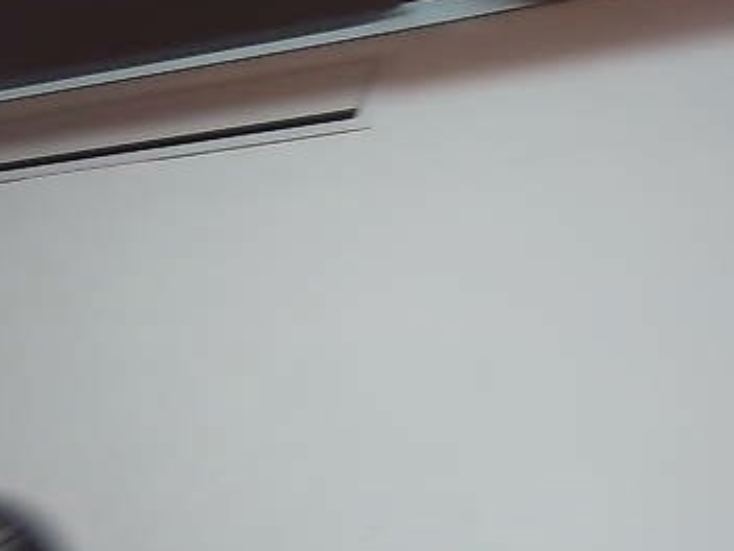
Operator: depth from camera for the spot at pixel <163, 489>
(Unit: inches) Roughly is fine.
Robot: 13 inches
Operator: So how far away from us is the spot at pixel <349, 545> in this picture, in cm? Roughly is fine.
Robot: 28 centimeters
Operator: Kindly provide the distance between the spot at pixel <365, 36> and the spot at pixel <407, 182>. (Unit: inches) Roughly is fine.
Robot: 9 inches
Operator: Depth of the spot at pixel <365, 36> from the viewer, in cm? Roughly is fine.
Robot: 68 centimeters
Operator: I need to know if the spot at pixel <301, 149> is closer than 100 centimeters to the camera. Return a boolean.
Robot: true
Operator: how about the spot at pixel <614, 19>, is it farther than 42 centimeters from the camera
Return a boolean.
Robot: true
